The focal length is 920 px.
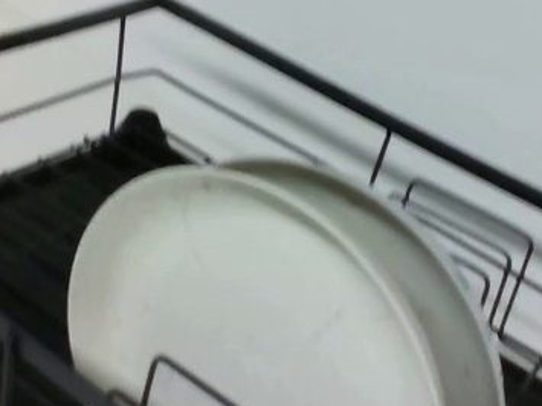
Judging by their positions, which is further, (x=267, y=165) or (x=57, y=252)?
(x=57, y=252)

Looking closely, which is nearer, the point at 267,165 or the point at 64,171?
the point at 267,165

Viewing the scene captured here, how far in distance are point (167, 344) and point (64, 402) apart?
81 mm

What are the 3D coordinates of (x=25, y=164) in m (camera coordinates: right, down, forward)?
(-0.163, -0.026, 0.616)

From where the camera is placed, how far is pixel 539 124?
0.553 metres

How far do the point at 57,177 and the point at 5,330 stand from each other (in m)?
0.265

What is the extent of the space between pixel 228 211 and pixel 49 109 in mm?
337

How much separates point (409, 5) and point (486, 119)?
8.5 centimetres

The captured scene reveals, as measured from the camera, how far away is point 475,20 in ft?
1.804

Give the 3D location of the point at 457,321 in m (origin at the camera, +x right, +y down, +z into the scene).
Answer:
(0.071, 0.045, 0.354)

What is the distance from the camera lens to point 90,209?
581 millimetres

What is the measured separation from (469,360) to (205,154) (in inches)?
13.78

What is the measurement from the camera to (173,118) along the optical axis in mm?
702

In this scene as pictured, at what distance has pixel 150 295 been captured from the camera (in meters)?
0.407

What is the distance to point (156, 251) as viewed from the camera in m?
0.403

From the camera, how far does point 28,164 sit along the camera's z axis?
61.5 centimetres

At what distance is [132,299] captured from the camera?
0.414 m

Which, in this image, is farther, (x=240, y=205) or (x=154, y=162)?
(x=154, y=162)

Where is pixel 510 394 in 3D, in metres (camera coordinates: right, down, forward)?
(0.137, 0.109, 0.530)

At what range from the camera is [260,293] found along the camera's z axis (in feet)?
1.216

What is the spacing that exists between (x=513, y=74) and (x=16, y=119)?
340mm
